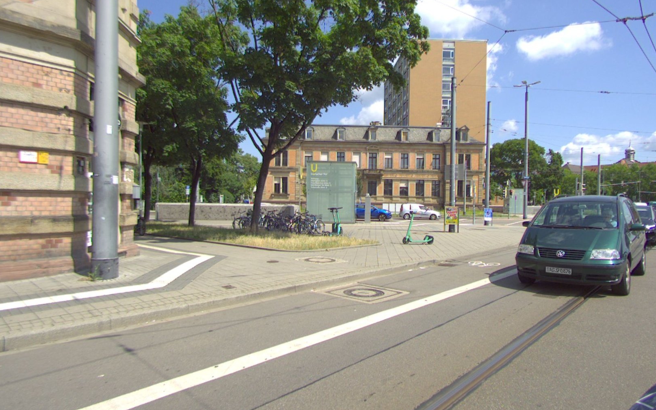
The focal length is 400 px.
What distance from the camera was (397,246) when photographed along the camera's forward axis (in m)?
13.3

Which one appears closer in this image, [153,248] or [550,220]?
[550,220]

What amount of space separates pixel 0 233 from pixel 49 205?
2.57 ft

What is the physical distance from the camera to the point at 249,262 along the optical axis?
8.83 metres

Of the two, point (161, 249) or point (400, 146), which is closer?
point (161, 249)

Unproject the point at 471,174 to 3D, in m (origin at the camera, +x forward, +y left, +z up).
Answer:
(64.63, -22.95, 4.74)

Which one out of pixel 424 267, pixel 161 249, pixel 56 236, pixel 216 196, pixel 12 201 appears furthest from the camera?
pixel 216 196

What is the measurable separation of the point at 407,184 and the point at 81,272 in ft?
201

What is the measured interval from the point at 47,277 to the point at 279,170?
57.8 m

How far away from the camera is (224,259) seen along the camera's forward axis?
9138mm

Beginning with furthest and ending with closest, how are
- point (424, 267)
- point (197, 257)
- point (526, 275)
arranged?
point (424, 267)
point (197, 257)
point (526, 275)

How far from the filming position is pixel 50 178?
6676 millimetres

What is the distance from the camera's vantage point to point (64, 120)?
6878 mm

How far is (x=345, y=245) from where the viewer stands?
12911mm

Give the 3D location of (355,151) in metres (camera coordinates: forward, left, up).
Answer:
(65.13, -4.51, 8.34)

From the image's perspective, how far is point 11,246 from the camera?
6375 mm

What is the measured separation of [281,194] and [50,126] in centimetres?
5747

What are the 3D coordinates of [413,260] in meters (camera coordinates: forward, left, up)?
(10.27, -2.18, -1.35)

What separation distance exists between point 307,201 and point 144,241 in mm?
14963

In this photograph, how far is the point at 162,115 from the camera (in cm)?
2298

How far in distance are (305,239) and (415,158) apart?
53.9 metres

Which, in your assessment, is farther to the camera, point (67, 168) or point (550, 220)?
point (550, 220)

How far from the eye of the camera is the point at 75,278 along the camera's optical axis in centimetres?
646
